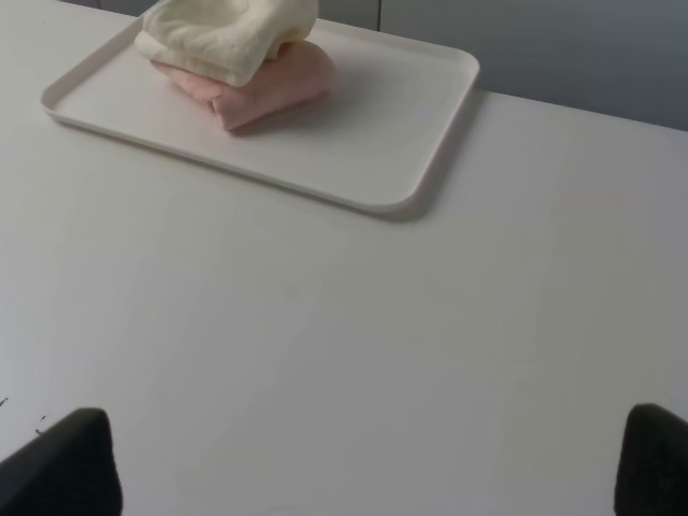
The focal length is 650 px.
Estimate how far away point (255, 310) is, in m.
0.459
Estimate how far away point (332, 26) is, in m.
0.727
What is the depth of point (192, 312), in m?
0.456
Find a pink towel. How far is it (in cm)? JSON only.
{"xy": [287, 81], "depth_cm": 60.1}
